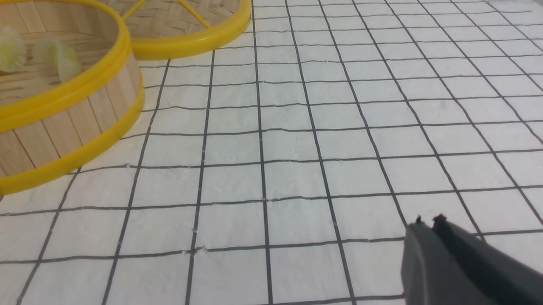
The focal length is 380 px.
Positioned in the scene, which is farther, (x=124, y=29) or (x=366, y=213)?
(x=124, y=29)

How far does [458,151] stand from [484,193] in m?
0.046

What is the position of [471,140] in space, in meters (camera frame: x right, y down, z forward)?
(0.161, -0.016, 0.324)

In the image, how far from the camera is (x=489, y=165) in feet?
0.992

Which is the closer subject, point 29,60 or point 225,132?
point 225,132

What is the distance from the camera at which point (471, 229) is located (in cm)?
25.9

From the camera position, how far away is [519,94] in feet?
1.226

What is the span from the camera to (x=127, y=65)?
1.078ft

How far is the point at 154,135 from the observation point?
0.331 m

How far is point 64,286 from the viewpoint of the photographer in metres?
0.230

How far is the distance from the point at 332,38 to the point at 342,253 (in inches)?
11.77

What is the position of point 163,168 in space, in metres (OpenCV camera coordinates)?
(-0.091, 0.007, 0.303)

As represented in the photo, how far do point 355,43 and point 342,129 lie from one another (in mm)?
164

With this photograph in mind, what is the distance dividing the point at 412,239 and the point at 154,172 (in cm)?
23.8

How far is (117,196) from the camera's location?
281 millimetres

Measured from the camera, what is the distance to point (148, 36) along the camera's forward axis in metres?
0.423

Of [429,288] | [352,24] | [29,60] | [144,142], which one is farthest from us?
[352,24]
